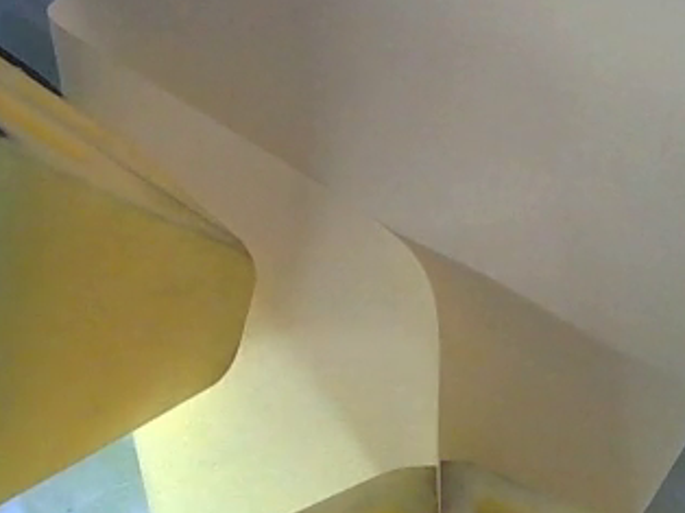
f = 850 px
nearer the camera? the point at column 190, row 64 or the point at column 107, row 212 the point at column 107, row 212
Estimate, in the real 3D scene, the distance from the point at column 651, row 256 to the point at column 59, row 387. approximately 2.3 inches
Need depth of the point at column 509, row 350 from the camera. approximately 3.7 inches
